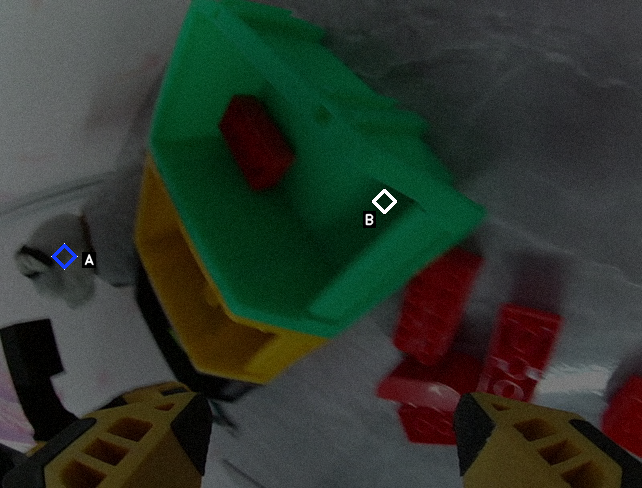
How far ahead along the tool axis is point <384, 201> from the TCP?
Roughly 12.0 cm
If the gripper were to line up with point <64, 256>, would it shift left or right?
Left
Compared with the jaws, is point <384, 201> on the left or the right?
Right
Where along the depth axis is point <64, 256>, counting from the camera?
Roughly 27.3 cm
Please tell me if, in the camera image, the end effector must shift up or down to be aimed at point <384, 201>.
Up
